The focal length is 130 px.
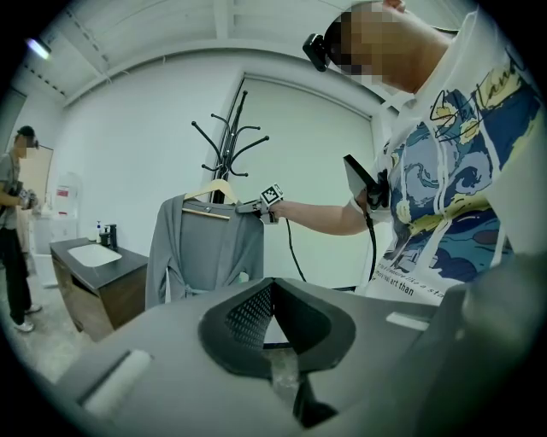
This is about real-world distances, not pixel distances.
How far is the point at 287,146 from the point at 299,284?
1.09 metres

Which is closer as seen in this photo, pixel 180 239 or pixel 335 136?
pixel 180 239

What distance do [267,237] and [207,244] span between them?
527 mm

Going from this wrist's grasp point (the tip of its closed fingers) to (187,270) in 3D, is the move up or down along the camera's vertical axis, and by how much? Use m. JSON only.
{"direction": "down", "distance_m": 0.184}

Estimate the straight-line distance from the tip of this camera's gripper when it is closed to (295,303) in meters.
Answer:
0.04

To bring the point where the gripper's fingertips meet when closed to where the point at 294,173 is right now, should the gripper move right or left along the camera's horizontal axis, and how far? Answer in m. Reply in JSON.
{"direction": "right", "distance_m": 0.158}

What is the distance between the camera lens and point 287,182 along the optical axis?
0.98 meters

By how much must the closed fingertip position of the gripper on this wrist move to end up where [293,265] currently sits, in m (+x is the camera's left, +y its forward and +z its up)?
(-0.154, 0.890, -0.339)

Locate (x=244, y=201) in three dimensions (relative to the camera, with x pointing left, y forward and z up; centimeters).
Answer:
(21.4, 94.7, 11.1)

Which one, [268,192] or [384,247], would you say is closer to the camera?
[268,192]

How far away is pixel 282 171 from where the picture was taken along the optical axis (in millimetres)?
977

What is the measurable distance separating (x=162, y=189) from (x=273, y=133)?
3.069ft

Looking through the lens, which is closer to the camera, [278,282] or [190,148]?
[278,282]

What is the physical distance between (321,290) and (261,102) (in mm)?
1375

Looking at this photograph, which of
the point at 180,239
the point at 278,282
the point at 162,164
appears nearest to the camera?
the point at 278,282

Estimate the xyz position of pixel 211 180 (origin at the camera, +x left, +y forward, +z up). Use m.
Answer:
(0.481, 0.928, 0.282)

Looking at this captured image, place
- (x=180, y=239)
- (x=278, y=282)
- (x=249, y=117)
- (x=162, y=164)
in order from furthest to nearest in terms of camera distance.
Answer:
(x=249, y=117), (x=162, y=164), (x=180, y=239), (x=278, y=282)

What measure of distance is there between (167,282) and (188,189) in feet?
1.84

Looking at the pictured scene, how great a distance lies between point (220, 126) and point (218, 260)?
99.3 cm

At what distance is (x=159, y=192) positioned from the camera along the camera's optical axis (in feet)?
2.32

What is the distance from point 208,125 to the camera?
75.4 centimetres

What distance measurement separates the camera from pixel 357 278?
43.35 inches

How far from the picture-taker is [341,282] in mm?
1072

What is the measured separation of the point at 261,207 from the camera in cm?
49.9

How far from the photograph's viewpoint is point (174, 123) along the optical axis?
70.7 centimetres

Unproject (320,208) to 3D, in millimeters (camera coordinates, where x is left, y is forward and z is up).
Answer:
(-174, 458, 30)

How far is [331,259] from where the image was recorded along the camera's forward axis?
104.9 centimetres
